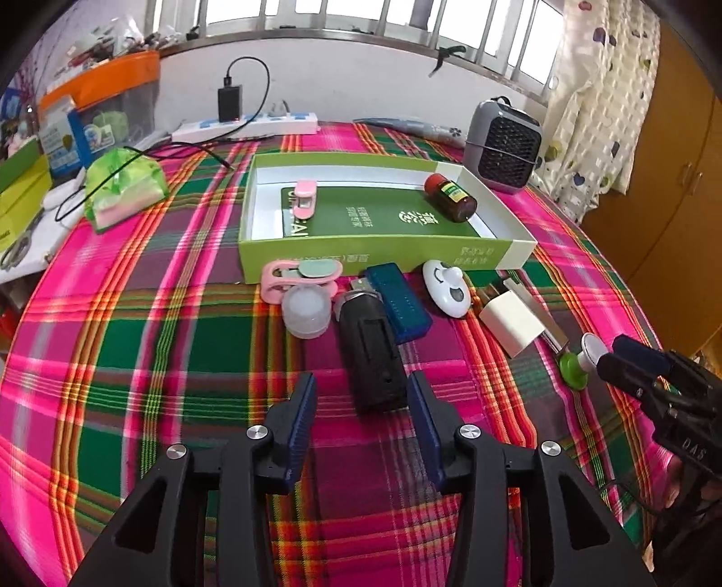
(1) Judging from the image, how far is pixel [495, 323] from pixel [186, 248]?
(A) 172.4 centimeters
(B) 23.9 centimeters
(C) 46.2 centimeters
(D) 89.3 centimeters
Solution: (B)
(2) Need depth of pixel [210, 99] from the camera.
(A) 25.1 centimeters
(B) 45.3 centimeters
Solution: (B)
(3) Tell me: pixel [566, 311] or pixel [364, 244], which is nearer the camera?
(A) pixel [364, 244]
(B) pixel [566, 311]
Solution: (A)
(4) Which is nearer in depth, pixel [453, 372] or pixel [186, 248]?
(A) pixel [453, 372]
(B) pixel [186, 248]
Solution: (A)
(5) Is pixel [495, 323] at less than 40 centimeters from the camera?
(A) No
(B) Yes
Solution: (B)
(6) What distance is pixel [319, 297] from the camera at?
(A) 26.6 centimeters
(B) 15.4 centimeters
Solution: (B)
